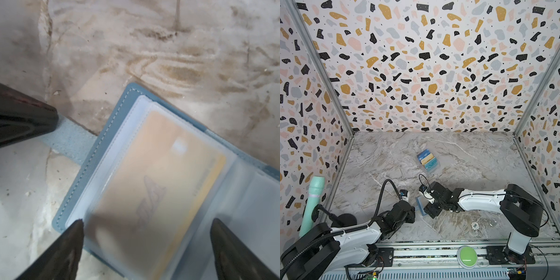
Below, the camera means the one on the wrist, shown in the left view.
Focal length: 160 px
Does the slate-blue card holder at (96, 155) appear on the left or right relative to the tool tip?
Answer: I'm going with left.
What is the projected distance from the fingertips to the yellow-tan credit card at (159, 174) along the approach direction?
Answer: 15 mm along the approach axis.
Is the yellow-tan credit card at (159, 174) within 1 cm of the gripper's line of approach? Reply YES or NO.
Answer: NO
